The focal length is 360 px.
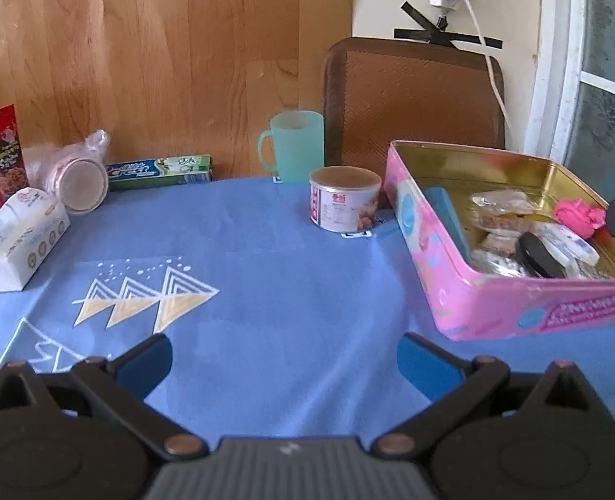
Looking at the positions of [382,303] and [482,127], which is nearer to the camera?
[382,303]

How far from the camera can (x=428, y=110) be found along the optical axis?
0.589 metres

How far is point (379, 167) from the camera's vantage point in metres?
0.633

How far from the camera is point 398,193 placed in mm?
432

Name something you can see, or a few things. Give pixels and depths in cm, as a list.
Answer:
- counter (261, 235): 41.6 cm

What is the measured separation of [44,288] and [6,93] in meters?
0.475

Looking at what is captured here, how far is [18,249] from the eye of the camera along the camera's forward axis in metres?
0.306

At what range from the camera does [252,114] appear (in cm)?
59.0

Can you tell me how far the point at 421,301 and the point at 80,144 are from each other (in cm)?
56.4

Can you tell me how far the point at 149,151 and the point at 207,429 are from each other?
1.748ft

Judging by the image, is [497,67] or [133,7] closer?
[133,7]

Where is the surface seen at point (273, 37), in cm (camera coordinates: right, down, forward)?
(-5.2, -35.0, 51.8)

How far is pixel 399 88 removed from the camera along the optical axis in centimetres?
56.5

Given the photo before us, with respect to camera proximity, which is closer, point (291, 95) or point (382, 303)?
point (382, 303)

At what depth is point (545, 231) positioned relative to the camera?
405 mm

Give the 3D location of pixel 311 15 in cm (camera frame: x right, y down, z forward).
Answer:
(1.2, -38.7, 50.3)

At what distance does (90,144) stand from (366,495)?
618 mm

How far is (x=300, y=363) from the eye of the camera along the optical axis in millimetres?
264
